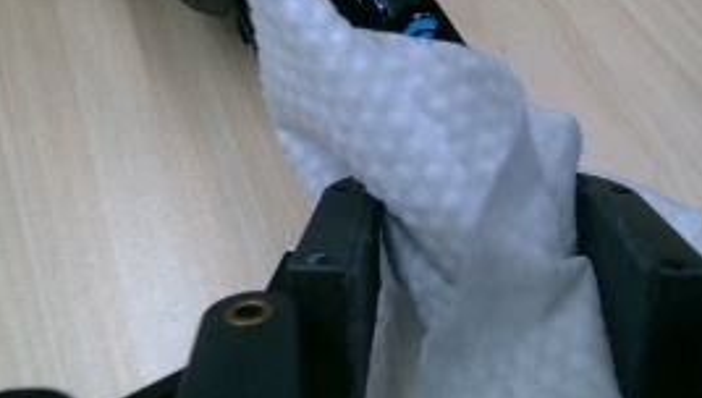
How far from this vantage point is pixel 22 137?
0.608 feet

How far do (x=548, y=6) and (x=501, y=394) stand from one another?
0.517 feet

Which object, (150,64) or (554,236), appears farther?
(150,64)

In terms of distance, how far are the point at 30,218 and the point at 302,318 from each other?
0.13 meters

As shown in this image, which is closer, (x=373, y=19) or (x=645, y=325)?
(x=645, y=325)

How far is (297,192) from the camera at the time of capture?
166mm

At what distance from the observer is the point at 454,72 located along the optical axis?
0.278 ft

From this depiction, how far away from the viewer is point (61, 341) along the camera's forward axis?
15.1cm

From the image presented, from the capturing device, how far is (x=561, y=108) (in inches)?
6.78

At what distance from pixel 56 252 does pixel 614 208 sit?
144 mm

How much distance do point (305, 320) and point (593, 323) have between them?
4.2 cm

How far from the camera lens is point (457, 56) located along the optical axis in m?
0.09

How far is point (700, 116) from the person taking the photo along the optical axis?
16.6cm

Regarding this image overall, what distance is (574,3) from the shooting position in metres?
0.20

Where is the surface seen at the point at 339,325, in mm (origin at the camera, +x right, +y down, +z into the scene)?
(-1, 16, 73)

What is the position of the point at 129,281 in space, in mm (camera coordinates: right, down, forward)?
(-57, 21, 158)

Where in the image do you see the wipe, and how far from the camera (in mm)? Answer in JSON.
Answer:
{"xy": [454, 226], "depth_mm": 83}

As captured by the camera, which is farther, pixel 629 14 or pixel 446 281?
pixel 629 14
